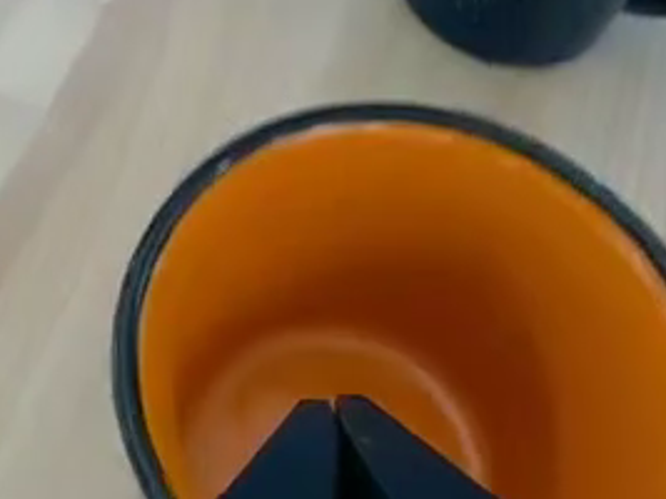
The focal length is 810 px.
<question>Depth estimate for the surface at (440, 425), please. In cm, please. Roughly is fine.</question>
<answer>20 centimeters from the camera.</answer>
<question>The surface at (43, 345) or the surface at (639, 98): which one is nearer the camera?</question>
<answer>Should be the surface at (43, 345).</answer>
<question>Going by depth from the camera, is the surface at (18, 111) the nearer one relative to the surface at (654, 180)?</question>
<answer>yes</answer>
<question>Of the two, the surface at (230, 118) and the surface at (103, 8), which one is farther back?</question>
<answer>The surface at (103, 8) is the farther one.</answer>
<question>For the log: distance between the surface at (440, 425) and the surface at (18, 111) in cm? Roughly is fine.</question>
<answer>It comes to 34 centimeters.</answer>
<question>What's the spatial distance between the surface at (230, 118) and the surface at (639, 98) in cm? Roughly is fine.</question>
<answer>I get 35 centimeters.</answer>
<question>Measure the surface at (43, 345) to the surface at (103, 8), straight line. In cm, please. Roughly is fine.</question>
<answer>approx 32 centimeters</answer>
